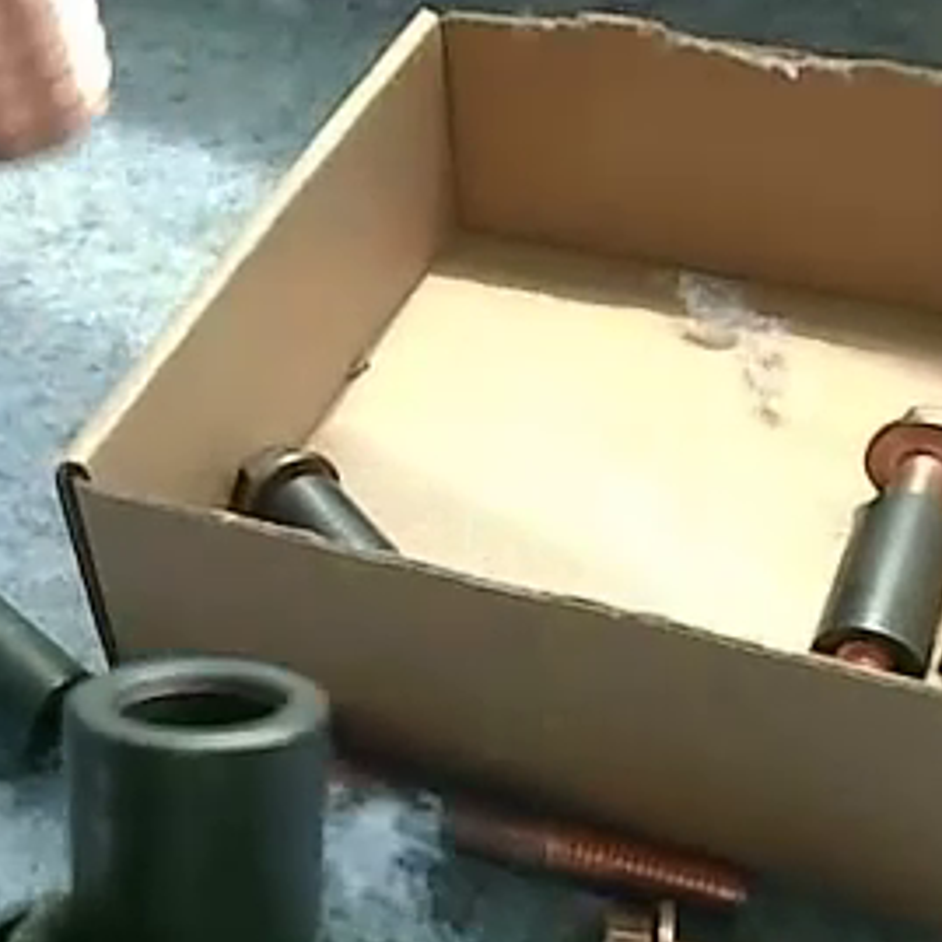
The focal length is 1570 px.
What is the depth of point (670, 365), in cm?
31.9
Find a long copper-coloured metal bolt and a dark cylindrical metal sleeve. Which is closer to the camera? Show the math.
Long copper-coloured metal bolt: at (597, 859), depth ≈ 23.4 cm
Dark cylindrical metal sleeve: at (194, 754), depth ≈ 10.2 cm
Comparison: 10.2 < 23.4
Answer: dark cylindrical metal sleeve
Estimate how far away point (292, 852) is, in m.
0.11
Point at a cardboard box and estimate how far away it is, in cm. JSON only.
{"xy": [604, 439], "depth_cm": 30.6}
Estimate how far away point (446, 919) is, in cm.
23.8
